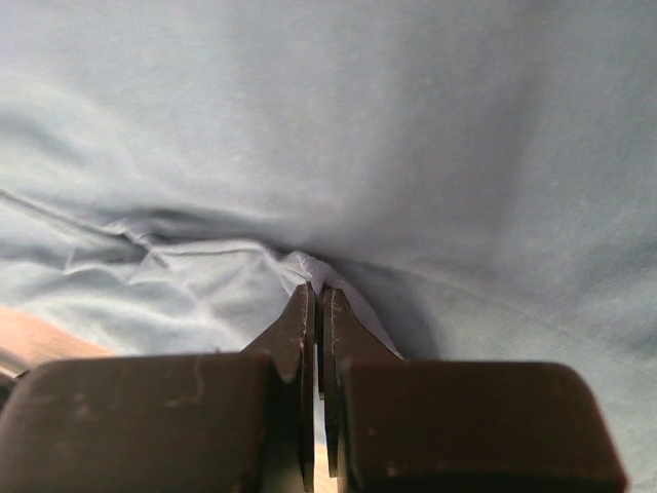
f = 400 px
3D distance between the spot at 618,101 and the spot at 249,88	113 millimetres
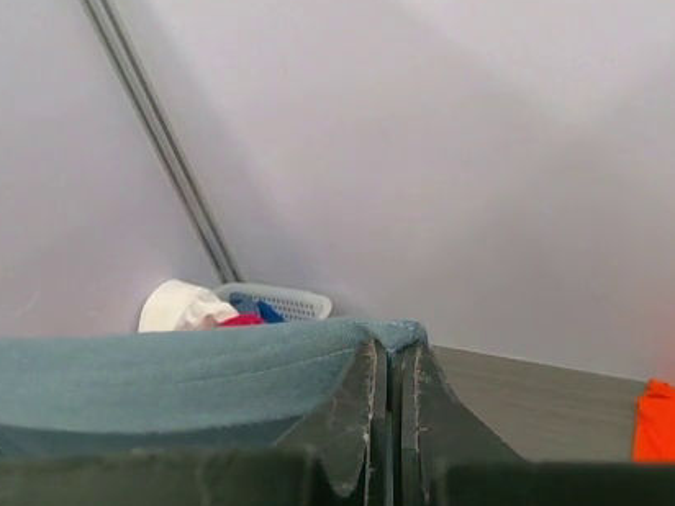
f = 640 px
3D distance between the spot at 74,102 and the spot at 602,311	766 millimetres
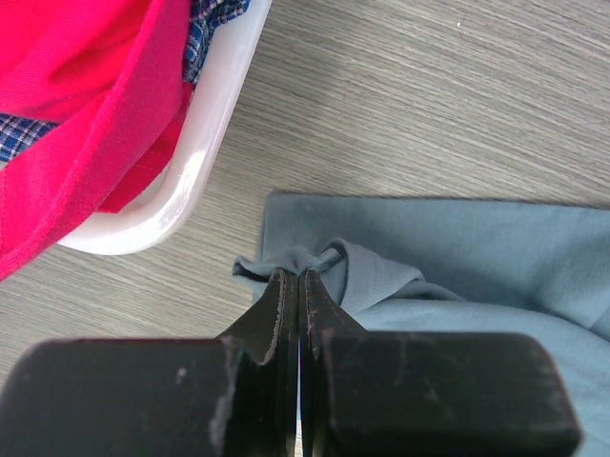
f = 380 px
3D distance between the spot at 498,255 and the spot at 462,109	94 millimetres
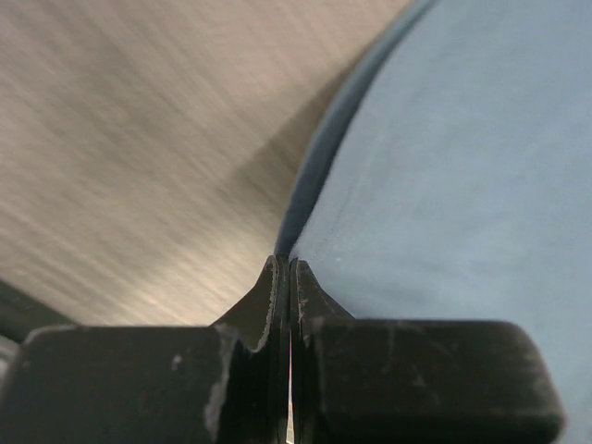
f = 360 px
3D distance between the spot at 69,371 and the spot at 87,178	193 millimetres
